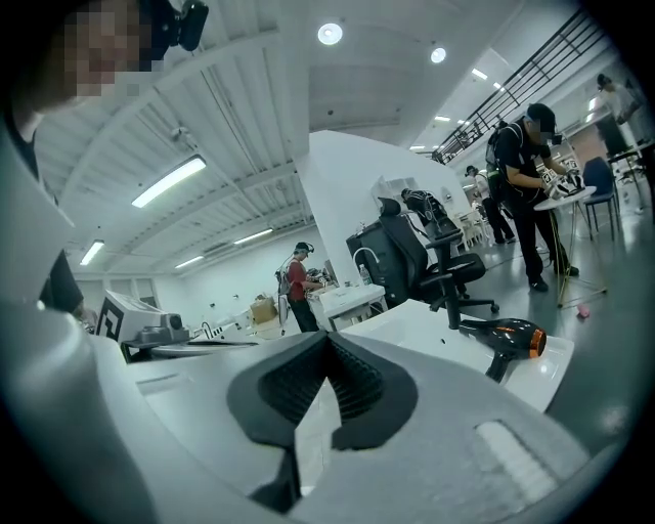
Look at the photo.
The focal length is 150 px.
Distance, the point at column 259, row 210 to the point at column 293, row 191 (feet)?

3

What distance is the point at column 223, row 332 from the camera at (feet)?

7

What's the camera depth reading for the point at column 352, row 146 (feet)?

9

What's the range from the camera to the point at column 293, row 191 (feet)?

11

